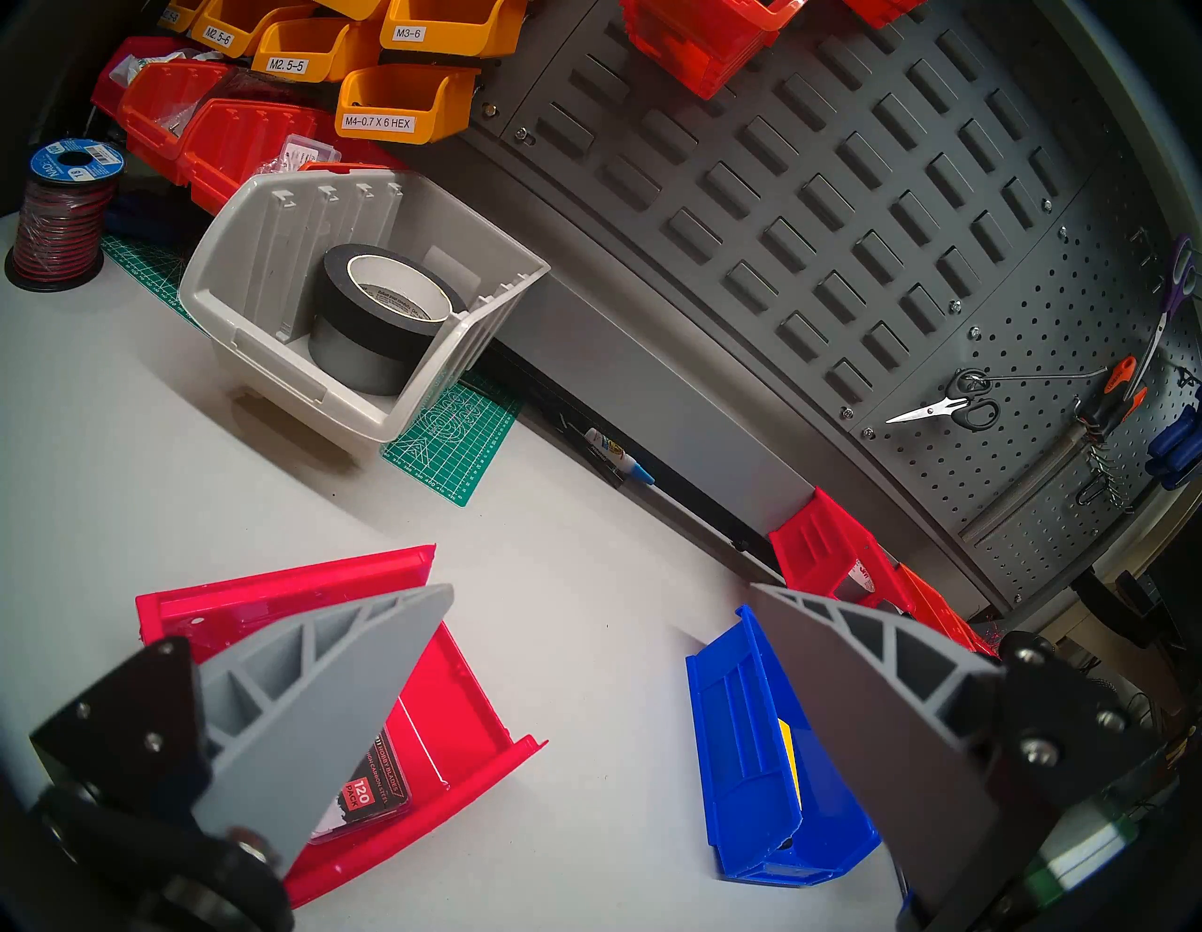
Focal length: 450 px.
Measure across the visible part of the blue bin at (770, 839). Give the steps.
Actual size ≈ 19.8 cm
Edge pixels: (689, 657), (817, 883)
Size in the image = √((817 − 689)² + (883 − 657)²) = 260 px
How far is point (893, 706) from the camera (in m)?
0.063
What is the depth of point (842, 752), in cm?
7.4
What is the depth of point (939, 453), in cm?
48.6
